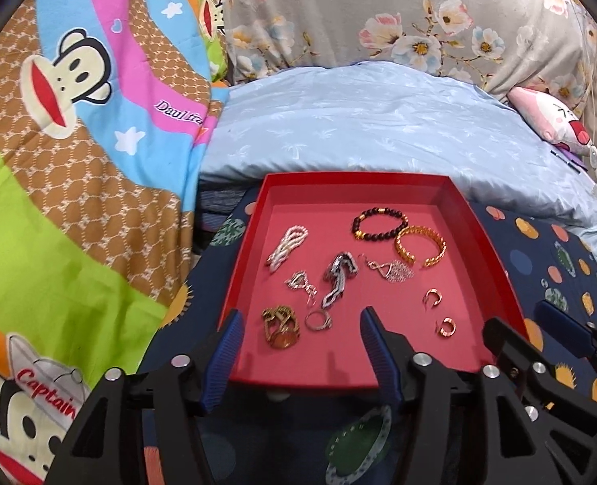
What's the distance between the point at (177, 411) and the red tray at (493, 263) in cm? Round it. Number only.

25

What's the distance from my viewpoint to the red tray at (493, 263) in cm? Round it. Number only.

18

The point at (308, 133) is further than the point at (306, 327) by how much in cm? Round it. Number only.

19

